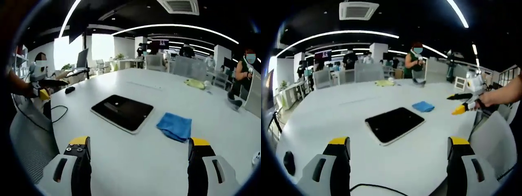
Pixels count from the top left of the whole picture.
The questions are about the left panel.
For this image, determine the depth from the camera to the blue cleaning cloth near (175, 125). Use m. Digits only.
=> 0.239
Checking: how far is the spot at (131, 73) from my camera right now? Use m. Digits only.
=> 0.925
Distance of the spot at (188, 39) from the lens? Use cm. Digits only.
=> 379.6
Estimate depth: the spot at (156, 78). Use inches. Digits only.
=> 30.5
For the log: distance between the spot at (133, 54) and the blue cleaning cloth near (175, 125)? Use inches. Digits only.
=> 289.2
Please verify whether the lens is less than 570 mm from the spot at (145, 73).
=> No
